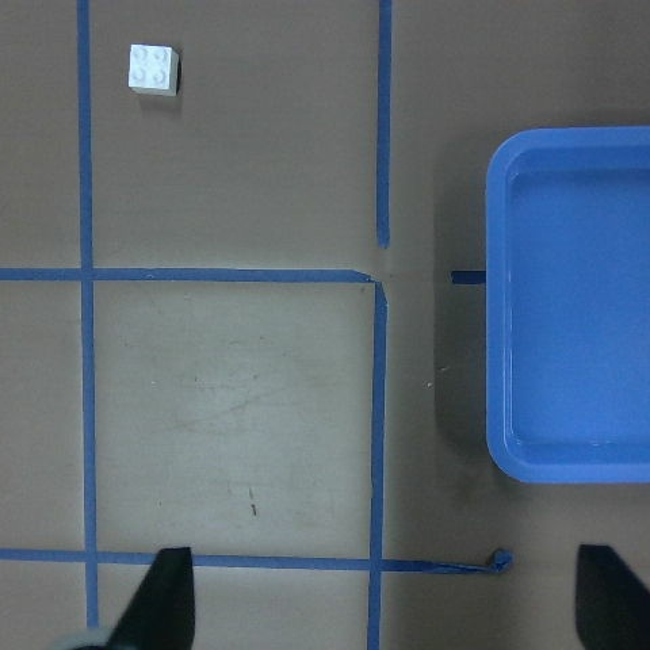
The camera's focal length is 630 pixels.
Where would you grab the blue tray at x=629, y=233, its left or right side, to pull it in toward the middle of the image? Answer in JSON.
=> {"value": "left"}
To keep the blue tray at x=629, y=233 in view, which half of the photo should you cover, the right or left? Answer in JSON.
=> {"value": "left"}
